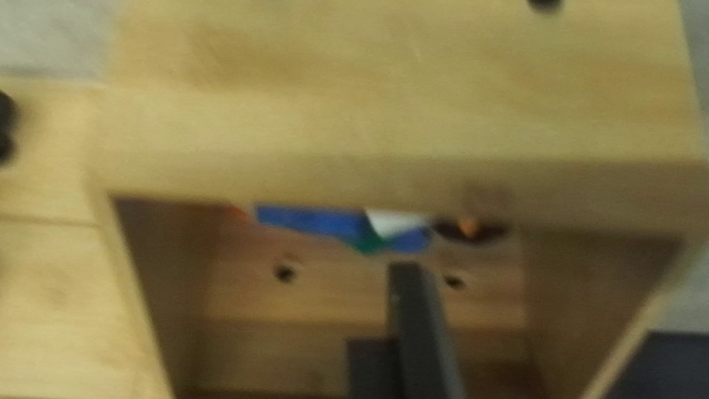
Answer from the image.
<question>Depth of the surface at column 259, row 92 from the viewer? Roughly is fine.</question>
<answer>The distance between the lens and the surface at column 259, row 92 is 24 centimetres.</answer>
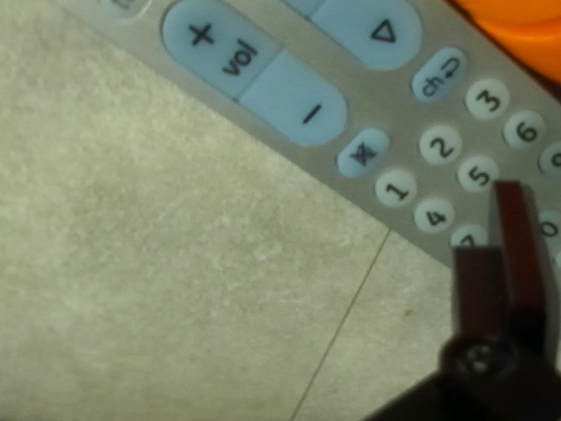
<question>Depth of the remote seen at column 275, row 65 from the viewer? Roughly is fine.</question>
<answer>The distance between the lens and the remote seen at column 275, row 65 is 16 centimetres.</answer>
